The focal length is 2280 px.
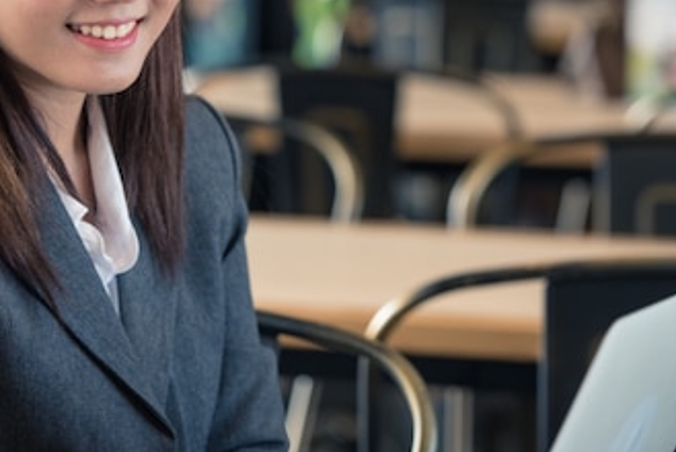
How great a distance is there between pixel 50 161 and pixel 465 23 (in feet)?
15.8

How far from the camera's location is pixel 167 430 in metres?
1.57

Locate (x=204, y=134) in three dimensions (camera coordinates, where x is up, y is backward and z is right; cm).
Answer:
(7, -177, -10)

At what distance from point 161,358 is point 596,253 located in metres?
1.25

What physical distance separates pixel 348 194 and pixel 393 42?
3.18 metres

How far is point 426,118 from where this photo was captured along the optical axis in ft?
14.0

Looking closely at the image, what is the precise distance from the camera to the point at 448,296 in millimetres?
2465

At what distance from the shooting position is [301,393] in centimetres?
395

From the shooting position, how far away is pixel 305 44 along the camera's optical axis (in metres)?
7.56

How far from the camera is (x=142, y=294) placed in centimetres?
161

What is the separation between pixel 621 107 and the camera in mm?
4670

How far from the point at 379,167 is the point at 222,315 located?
207 cm

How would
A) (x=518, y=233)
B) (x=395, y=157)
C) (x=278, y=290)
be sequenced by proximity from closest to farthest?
(x=278, y=290), (x=518, y=233), (x=395, y=157)

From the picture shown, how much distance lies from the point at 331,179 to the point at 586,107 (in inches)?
43.4

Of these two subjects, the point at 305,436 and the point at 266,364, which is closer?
the point at 266,364

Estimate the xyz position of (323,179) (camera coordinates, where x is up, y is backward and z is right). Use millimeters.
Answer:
(75, -3684, -23)

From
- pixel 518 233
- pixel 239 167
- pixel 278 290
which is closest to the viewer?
pixel 239 167

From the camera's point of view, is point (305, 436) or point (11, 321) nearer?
point (11, 321)

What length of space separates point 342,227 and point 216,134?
1239mm

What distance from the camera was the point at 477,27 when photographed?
20.7 ft

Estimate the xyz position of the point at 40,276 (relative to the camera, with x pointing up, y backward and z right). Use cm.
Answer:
(-3, -150, -20)

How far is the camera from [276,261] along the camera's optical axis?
2.71 m

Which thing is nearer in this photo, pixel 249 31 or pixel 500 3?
pixel 500 3
